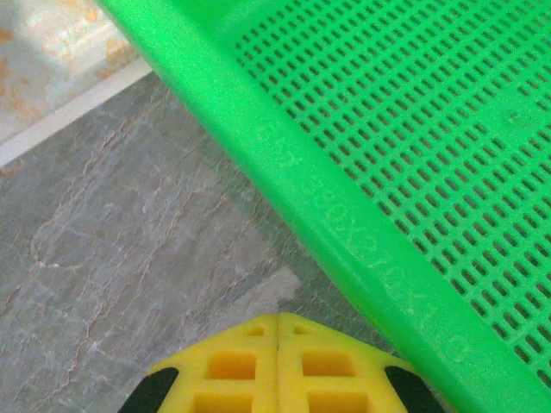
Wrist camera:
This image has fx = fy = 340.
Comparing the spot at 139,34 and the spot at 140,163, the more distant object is the spot at 140,163.
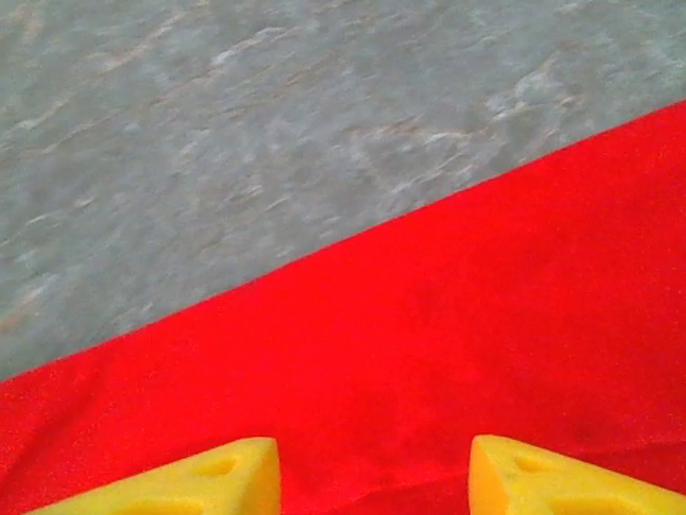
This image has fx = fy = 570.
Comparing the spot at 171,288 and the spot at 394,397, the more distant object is the spot at 171,288.
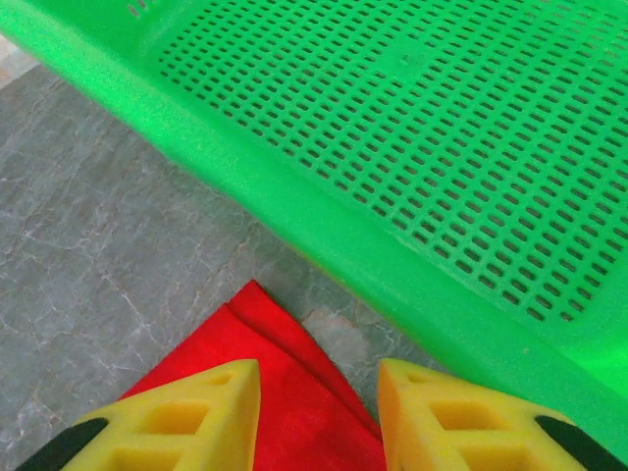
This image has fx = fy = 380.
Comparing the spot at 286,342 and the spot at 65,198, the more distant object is the spot at 65,198.
